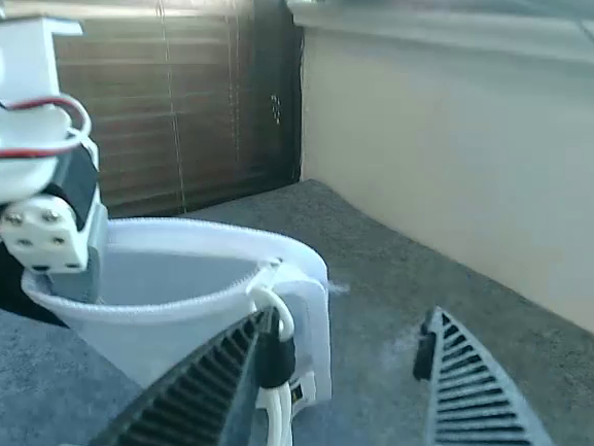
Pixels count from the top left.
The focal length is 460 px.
Which has the larger distance to the camera, the point at (x=528, y=283) or the point at (x=226, y=59)? -> the point at (x=226, y=59)
What's the distance to the point at (x=10, y=119) from the camera position? -> 0.154 m
Tell which is farther away: the point at (x=263, y=197) or the point at (x=498, y=50). -> the point at (x=263, y=197)
